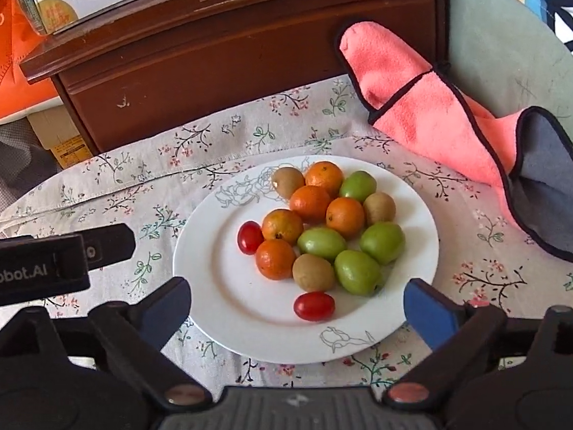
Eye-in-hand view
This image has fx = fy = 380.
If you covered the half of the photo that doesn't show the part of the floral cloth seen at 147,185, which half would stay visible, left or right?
left

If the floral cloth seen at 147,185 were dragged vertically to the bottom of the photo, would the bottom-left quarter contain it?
yes

